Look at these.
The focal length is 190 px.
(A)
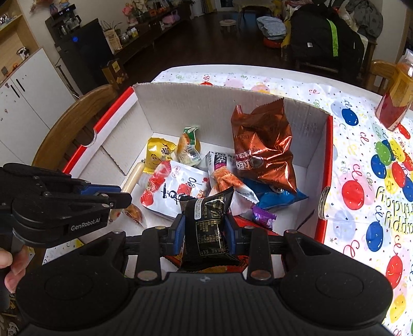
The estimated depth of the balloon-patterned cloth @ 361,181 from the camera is 0.223 m.
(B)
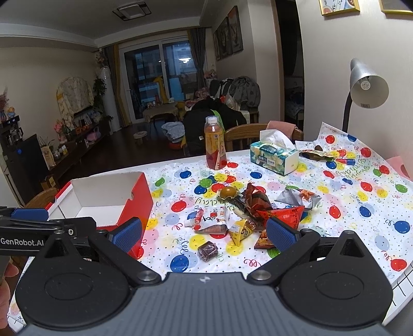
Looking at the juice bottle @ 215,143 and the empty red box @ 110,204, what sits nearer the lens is the empty red box.
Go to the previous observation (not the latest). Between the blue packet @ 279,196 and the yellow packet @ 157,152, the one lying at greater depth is the yellow packet.
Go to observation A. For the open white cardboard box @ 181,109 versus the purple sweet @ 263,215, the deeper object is the open white cardboard box.
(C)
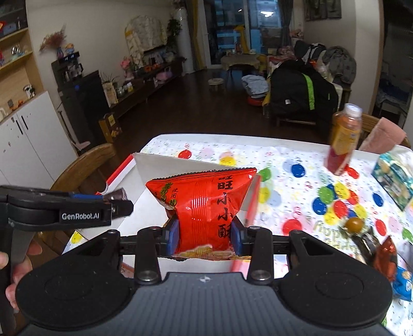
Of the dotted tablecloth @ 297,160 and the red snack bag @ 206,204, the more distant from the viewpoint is the dotted tablecloth.
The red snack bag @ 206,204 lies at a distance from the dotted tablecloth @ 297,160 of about 0.438 m.
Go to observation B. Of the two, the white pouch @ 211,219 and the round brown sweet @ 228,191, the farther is the round brown sweet.
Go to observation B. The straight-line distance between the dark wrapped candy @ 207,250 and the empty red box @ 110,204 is 0.359 m.
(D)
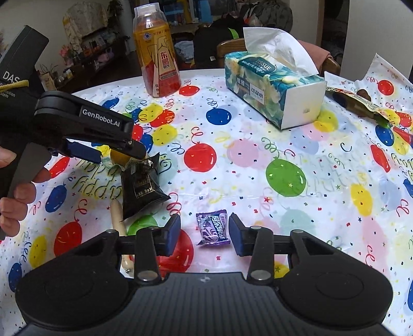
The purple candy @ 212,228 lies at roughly 0.164 m from the camera.
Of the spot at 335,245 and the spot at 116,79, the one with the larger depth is the spot at 116,79.
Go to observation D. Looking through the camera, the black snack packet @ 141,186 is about 0.176 m away.
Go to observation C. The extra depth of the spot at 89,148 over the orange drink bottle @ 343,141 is 1.653 m.
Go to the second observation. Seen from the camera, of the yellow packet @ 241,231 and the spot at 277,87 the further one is the spot at 277,87.
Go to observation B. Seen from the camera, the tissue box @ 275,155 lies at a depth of 0.587 m.
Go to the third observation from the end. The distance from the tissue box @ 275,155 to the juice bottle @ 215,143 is 0.199 m.
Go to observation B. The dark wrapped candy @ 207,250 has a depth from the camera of 0.357 m.
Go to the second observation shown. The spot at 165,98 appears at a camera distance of 4.482 m.
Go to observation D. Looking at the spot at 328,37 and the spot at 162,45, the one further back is the spot at 328,37.
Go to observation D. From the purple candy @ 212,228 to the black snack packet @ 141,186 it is 0.076 m.
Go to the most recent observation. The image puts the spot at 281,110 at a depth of 0.223 m.
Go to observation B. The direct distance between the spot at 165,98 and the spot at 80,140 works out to 2.368 m.
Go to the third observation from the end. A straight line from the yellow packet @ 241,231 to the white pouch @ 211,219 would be 0.077 m long.
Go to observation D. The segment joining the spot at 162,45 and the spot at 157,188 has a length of 0.250 m.
